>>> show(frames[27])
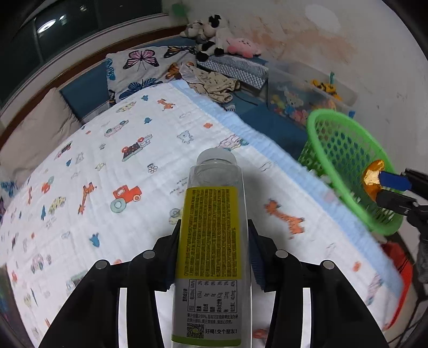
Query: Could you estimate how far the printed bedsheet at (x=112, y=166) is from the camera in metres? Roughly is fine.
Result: 0.21 m
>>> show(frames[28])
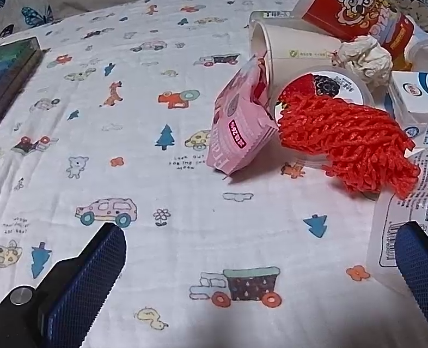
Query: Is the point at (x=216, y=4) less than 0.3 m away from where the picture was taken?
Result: nope
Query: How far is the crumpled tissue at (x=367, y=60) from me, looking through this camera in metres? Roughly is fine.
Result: 0.26 m
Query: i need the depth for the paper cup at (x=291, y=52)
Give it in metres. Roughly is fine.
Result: 0.28 m
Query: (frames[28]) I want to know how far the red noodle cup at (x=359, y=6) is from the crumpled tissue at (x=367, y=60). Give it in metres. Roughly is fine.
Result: 0.06 m
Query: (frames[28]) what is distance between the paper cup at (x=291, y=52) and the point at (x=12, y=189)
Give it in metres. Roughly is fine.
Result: 0.30 m
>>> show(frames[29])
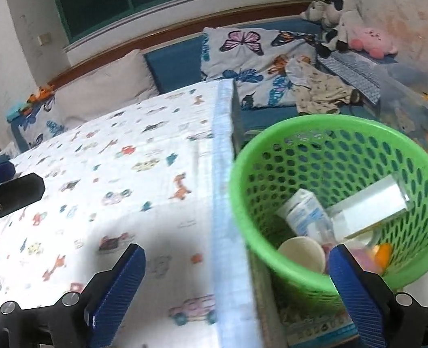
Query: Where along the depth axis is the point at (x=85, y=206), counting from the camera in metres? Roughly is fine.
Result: 0.35 m
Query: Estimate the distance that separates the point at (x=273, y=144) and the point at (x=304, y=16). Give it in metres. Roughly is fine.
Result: 1.20 m
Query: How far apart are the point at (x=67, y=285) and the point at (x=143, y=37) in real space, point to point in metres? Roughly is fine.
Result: 1.60 m
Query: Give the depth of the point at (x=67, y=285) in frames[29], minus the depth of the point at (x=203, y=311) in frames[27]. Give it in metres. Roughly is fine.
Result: 0.18 m
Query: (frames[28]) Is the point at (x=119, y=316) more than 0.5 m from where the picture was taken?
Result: nope
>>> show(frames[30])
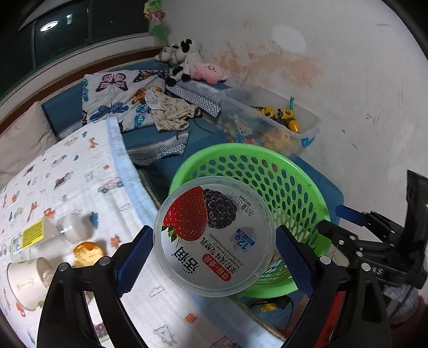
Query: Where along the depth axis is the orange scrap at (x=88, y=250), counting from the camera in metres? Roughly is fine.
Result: 0.15 m
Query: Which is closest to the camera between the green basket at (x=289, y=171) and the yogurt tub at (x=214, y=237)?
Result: the yogurt tub
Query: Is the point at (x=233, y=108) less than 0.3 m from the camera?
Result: nope
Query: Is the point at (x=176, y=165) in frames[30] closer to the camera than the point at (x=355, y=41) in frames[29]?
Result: yep
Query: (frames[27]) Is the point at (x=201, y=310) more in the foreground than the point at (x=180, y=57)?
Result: yep
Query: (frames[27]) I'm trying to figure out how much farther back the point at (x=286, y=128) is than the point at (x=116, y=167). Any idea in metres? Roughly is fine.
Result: 0.47 m
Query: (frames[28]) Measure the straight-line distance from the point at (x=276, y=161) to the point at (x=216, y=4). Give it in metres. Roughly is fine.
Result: 0.40 m
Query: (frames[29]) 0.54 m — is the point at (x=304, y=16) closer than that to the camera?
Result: nope
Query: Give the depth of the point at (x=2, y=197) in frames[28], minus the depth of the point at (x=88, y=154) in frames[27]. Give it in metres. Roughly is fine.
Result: 0.05 m
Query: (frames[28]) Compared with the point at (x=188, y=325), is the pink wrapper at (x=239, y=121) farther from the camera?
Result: yep
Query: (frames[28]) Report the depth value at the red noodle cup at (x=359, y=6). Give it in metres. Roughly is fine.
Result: 0.26 m
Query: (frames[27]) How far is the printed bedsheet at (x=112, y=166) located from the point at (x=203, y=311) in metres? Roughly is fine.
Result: 0.22 m
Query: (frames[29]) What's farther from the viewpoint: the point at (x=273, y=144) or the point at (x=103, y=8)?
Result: the point at (x=103, y=8)
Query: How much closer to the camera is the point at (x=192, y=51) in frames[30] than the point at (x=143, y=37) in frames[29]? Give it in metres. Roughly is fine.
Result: 0.58 m
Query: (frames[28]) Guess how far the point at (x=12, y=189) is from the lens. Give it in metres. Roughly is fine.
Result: 0.28 m
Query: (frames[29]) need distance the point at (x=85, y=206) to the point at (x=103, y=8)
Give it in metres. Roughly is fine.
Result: 2.14 m
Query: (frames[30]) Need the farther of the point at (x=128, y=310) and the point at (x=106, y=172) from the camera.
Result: the point at (x=106, y=172)
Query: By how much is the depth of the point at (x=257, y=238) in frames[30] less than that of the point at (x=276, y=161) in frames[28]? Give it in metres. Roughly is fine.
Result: 0.16 m
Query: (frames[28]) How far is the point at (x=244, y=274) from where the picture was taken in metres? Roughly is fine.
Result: 0.21 m
